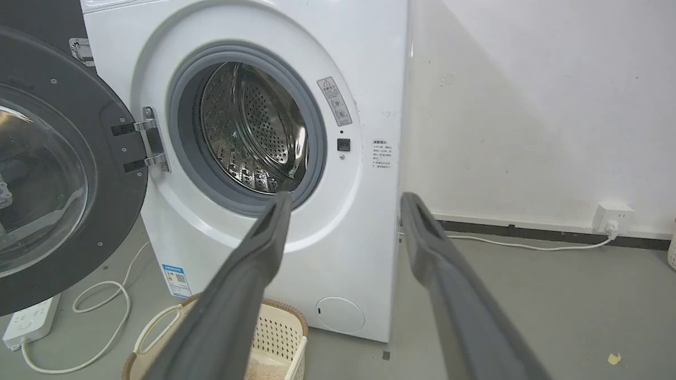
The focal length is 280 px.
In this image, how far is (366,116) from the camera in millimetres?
430

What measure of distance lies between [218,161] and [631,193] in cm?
125.9

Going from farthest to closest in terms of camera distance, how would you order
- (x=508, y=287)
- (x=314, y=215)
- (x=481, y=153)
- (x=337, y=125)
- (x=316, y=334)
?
(x=481, y=153) → (x=508, y=287) → (x=316, y=334) → (x=314, y=215) → (x=337, y=125)

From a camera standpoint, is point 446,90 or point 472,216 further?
point 472,216

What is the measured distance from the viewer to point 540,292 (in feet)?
2.57

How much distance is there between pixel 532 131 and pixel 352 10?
0.76m

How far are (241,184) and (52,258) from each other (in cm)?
37.0

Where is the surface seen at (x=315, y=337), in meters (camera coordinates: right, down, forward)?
(-0.056, 0.365, 0.688)

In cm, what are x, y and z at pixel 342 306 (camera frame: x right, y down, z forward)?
(1.0, 25.7, 61.8)

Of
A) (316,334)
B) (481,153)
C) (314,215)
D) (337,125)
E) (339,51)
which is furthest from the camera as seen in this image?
(481,153)

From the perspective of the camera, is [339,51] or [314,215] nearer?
[339,51]

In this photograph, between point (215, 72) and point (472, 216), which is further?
point (472, 216)

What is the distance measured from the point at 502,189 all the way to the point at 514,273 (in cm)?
28.2

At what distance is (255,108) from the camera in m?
0.79

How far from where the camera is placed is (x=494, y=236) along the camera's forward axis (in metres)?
1.02

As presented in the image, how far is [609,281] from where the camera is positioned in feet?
2.60

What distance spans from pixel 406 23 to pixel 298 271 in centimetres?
50.0

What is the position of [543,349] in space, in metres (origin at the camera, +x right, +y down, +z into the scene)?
(0.475, 0.371, 0.626)

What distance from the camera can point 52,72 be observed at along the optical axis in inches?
16.57

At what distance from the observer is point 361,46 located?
39.1 cm

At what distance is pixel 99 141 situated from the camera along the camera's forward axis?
1.615 feet

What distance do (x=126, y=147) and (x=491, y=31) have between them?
0.96 m

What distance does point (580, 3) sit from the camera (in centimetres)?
69.0
